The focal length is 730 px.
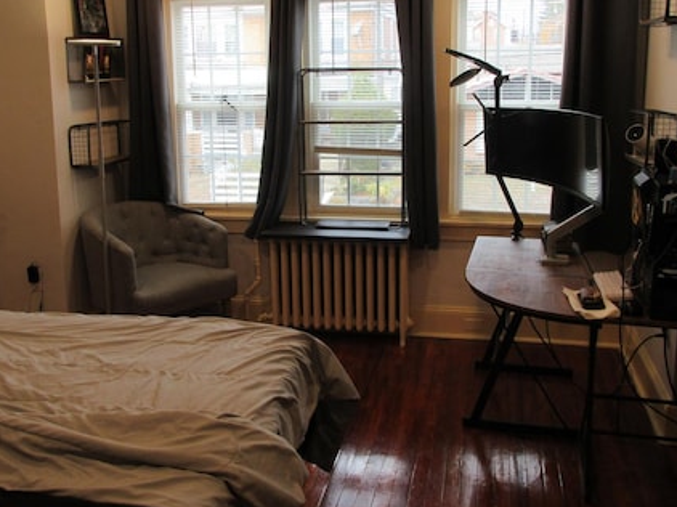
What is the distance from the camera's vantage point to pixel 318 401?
7.81ft

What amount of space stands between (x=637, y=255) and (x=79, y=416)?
6.17 ft

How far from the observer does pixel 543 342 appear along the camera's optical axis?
4.10 m

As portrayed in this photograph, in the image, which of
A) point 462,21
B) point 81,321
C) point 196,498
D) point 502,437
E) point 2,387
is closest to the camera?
point 196,498

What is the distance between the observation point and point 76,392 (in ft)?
6.63

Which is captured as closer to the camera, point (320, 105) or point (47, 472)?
point (47, 472)

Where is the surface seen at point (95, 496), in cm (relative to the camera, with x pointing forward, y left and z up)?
(156, 51, -51)

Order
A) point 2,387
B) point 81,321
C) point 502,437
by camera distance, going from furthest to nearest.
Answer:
point 502,437 → point 81,321 → point 2,387

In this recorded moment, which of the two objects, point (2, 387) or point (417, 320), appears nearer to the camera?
point (2, 387)

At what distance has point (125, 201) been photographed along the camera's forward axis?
4.30 m

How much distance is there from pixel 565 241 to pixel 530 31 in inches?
51.2

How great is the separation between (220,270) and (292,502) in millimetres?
2501

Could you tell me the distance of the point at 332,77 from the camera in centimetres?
410

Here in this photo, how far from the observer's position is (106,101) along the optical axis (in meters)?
4.23

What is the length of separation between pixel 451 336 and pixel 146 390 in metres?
2.52

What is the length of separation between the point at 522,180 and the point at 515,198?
0.39 metres

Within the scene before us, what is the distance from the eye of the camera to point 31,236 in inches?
154

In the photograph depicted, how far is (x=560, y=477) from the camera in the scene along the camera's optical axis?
2.80m

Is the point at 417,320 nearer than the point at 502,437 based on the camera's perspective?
No

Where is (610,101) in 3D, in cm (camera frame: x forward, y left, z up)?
(364, -137, 77)

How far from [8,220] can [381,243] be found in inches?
79.5

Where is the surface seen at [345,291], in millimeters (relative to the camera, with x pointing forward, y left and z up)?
(4130, -41, -210)

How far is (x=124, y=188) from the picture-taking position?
444 cm
